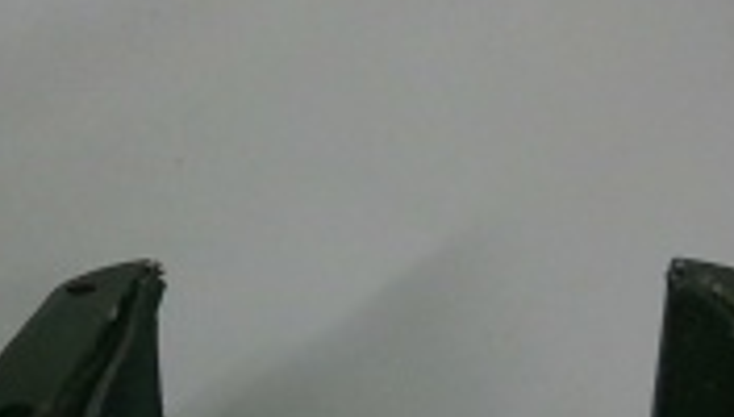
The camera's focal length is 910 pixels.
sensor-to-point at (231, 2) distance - 6.5 inches
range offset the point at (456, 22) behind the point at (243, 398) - 1.9 inches
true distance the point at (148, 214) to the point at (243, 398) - 1.3 inches
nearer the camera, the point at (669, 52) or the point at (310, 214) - the point at (310, 214)
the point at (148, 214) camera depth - 5.5 inches
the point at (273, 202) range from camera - 5.8 inches
